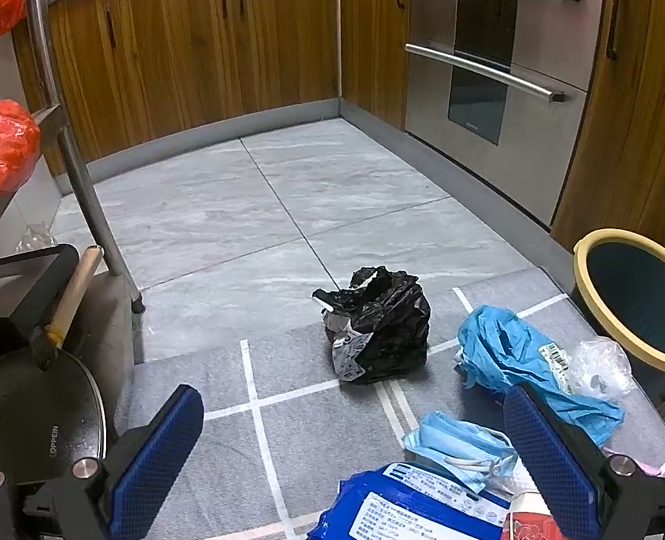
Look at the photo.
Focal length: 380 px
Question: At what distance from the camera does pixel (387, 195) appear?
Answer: about 101.0 centimeters

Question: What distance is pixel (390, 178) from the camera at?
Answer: about 108.7 centimeters

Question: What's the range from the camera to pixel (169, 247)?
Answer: about 88.3 centimeters

